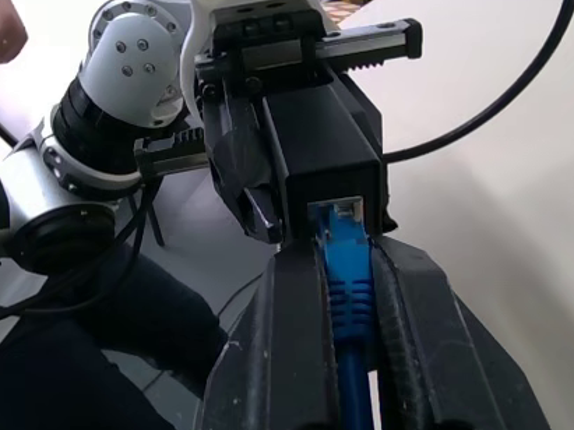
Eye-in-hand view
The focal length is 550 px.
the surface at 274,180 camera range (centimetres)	11.8
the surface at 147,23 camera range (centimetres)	25.8
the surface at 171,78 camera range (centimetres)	27.3
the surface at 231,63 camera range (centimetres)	16.1
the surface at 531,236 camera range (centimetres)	26.7
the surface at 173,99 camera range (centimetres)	28.8
